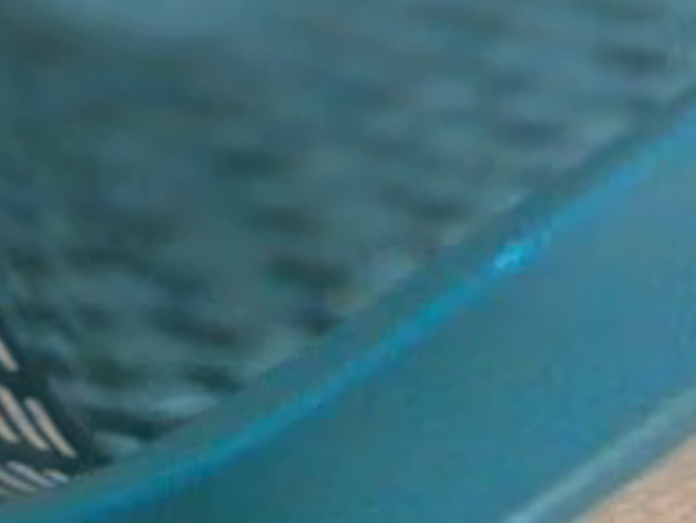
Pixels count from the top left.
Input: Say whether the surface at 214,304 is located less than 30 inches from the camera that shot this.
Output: Yes.
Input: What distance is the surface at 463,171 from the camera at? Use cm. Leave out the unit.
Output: 34.5
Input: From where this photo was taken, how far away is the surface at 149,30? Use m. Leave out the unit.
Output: 0.357
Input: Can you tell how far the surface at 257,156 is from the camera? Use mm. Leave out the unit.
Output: 345
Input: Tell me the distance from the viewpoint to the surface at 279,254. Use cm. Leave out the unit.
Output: 33.5
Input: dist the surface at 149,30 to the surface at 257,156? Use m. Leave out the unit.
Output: 0.054
